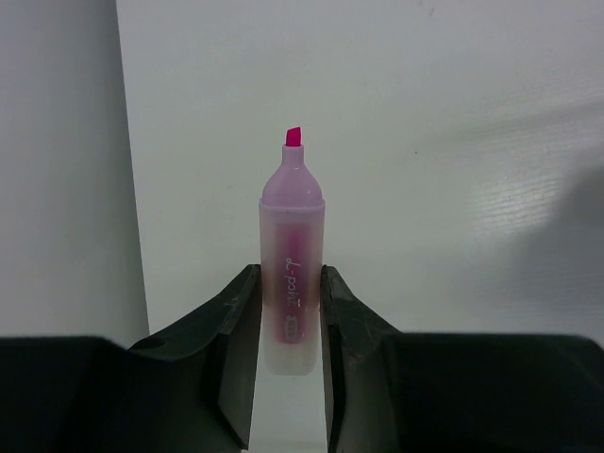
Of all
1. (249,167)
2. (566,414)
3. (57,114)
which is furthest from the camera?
(57,114)

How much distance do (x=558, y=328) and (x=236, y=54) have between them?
1.325 ft

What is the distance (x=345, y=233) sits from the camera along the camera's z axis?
35.2 cm

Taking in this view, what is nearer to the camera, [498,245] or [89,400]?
[89,400]

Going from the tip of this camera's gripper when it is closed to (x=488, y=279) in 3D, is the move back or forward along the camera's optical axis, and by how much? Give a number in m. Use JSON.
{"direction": "forward", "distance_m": 0.160}

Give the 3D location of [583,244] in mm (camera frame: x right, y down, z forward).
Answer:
(220, 11, 288)

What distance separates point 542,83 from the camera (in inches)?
11.88

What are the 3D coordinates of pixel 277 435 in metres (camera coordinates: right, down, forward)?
(-0.027, 0.206, 0.369)

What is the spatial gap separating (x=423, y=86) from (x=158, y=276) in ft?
1.132

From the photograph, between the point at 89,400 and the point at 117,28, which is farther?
the point at 117,28

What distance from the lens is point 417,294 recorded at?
1.076 ft

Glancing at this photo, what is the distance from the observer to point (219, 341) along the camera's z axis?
0.076 m

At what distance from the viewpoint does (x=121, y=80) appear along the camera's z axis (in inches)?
22.38

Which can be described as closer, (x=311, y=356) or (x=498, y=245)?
(x=311, y=356)

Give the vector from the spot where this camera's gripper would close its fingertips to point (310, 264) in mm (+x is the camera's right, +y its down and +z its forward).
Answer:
(8, -4, -16)

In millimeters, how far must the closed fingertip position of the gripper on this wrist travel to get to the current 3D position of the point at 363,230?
207

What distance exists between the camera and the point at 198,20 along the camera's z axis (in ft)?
1.382

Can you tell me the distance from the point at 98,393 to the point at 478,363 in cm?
3.7

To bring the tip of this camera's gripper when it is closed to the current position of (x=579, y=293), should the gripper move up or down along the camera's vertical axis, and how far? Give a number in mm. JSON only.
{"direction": "down", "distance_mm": 33}

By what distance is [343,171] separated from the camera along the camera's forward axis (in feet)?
1.166

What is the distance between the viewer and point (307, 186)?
124mm

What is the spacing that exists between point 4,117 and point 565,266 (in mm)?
570

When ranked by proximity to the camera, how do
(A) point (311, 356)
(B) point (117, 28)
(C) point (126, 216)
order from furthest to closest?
1. (B) point (117, 28)
2. (C) point (126, 216)
3. (A) point (311, 356)

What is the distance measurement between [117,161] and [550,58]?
537 mm

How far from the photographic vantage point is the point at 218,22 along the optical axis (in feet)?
1.351

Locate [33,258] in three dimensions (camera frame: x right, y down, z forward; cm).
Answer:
(-30.3, 3.0, 40.7)

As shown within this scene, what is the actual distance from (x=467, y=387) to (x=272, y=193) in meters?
0.101
